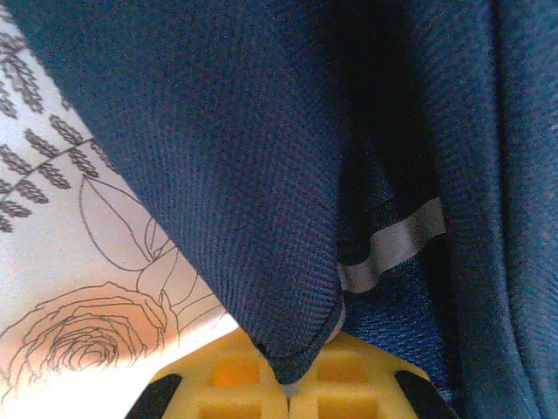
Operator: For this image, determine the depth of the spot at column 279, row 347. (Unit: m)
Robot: Approximately 0.068 m.
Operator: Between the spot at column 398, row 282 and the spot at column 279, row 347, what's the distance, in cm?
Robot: Approximately 3.5 cm.
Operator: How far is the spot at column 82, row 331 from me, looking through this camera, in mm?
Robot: Approximately 79 mm.
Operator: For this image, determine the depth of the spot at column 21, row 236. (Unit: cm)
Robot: Approximately 6.7 cm.
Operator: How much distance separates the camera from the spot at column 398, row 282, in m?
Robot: Approximately 0.084 m.
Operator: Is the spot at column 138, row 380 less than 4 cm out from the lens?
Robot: No.
